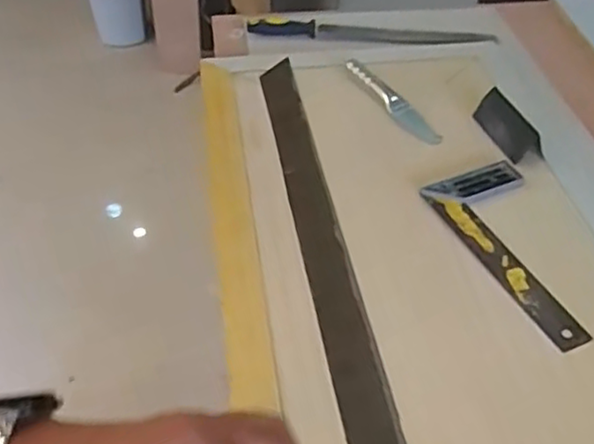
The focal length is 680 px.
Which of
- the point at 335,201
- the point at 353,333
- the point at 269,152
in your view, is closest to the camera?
the point at 353,333

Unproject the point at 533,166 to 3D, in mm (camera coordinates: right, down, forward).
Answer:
(295, -69, 845)

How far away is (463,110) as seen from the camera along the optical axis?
3.090 ft

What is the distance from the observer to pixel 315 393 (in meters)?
0.701

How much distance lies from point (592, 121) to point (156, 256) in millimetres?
1728

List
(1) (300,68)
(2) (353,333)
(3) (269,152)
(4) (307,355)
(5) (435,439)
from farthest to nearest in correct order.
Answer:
1. (1) (300,68)
2. (3) (269,152)
3. (4) (307,355)
4. (2) (353,333)
5. (5) (435,439)

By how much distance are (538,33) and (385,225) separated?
53.4 cm

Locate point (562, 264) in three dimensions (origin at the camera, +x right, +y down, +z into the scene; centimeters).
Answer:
(29.0, 4.7, 73.9)

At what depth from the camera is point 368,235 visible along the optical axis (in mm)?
758

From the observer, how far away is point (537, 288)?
0.714 metres

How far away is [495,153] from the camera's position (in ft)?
2.810

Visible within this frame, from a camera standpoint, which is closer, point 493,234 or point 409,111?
point 493,234

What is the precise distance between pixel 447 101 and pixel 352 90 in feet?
0.444

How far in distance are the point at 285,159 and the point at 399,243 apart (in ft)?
0.626

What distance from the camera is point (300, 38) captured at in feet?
3.618

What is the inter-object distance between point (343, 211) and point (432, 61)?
1.278 ft

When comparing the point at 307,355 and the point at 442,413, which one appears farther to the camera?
the point at 307,355

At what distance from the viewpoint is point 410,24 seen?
1.140 metres

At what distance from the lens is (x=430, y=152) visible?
876 millimetres

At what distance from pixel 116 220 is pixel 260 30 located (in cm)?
137.8

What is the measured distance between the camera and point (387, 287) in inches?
27.85

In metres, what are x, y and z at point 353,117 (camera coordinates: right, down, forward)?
(0.078, -0.143, 0.931)

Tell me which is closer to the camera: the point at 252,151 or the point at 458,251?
the point at 458,251
